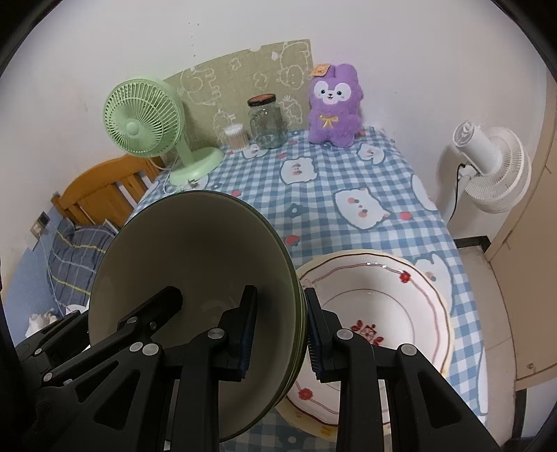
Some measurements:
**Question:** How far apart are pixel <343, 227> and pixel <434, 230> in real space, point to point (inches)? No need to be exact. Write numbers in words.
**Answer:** Six inches

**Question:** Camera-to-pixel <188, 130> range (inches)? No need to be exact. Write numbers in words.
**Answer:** Twenty-three inches

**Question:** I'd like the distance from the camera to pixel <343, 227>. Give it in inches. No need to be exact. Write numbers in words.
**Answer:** Twelve inches

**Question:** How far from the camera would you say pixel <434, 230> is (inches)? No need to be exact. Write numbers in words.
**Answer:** Eleven inches

